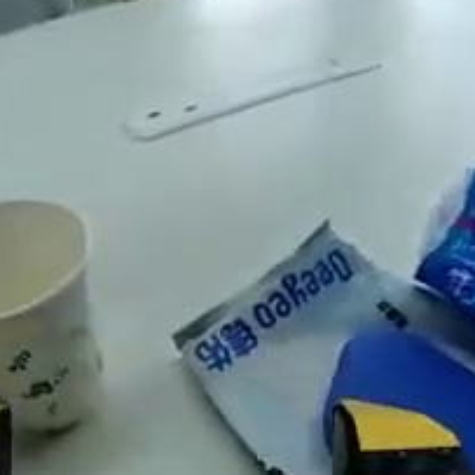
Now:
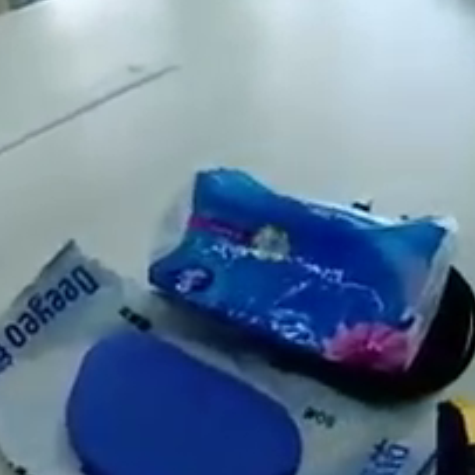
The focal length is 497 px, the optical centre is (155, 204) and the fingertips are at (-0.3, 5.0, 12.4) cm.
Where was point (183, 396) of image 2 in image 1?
[449, 399]
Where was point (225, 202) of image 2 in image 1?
out of view
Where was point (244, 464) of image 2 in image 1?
out of view
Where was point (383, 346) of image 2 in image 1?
out of view
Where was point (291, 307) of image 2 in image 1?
out of view
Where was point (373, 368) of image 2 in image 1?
out of view
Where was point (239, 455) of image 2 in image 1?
out of view
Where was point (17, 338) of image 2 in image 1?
[266, 318]
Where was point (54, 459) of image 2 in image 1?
[311, 460]
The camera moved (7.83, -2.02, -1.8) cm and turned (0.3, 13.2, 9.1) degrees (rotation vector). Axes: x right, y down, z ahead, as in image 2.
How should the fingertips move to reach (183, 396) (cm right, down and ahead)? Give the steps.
Same point in image 1: (449, 399)
Lens distortion: too large to triangulate
Depth ≈ 20.7 cm
Right of the camera ≈ 1.2 cm
Down from the camera ≈ 8.5 cm
From the fingertips = (right, down, depth) - fingertips = (1.2, 8.5, 20.7) - (-0.3, 5.0, 12.4) = (1.5, 3.5, 8.3) cm
Would closing now pinch that exact spot? no
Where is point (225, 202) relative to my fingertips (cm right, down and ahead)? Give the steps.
Same point in image 1: out of view, so can't triangulate
Depth ≈ 24.9 cm
Right of the camera = (x - centre x) × depth / focal length = (225 - 155) × 24.9 / 497 = 3.5 cm
Down from the camera = (y - centre y) × depth / focal length = (202 - 204) × 24.9 / 497 = -0.1 cm
From the fingertips = (right, down, depth) - fingertips = (3.5, -0.1, 24.9) - (-0.3, 5.0, 12.4) = (3.8, -5.1, 12.5) cm
Would closing now pinch that exact spot? no
